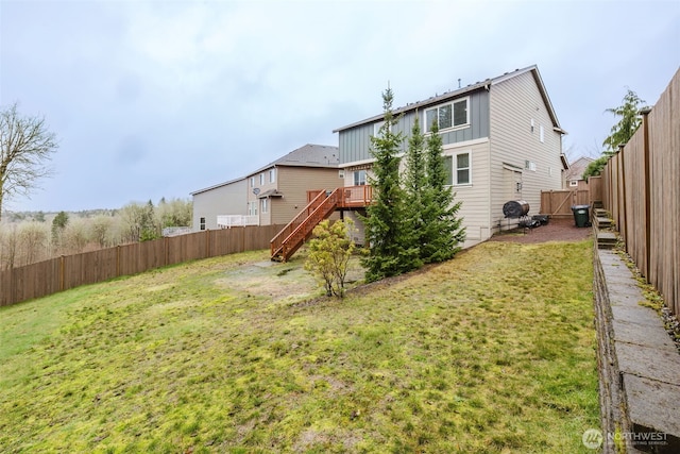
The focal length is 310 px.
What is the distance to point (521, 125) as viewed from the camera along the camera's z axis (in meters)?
14.8

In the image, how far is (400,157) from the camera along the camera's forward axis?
30.6 ft

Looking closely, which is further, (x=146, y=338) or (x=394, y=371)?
(x=146, y=338)

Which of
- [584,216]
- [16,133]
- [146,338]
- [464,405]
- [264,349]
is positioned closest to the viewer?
[464,405]

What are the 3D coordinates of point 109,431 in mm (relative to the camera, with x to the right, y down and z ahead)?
(-2717, 2409, 3654)

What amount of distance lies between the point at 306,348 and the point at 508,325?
311cm

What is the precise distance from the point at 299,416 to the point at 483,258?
25.8ft

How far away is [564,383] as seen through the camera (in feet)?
10.5

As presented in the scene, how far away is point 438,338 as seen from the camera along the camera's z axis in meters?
4.56

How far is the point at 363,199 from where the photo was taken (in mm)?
15352

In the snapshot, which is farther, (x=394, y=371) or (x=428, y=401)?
(x=394, y=371)

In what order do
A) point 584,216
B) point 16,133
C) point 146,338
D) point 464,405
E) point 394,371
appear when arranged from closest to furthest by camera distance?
point 464,405 < point 394,371 < point 146,338 < point 584,216 < point 16,133

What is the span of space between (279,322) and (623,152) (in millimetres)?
8091

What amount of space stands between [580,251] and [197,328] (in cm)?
993

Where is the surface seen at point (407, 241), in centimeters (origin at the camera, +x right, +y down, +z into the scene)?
(201, 44, 923)

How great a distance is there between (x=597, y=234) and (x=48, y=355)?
12463mm

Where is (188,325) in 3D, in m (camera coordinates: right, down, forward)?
(-3.29, 2.15, 6.73)

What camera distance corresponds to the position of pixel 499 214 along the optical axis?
513 inches

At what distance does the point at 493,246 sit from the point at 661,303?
25.6 ft

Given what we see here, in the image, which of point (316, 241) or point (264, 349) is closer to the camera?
point (264, 349)

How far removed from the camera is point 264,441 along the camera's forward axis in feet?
9.67

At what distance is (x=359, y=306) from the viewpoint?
6.42 meters

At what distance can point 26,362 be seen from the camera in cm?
633
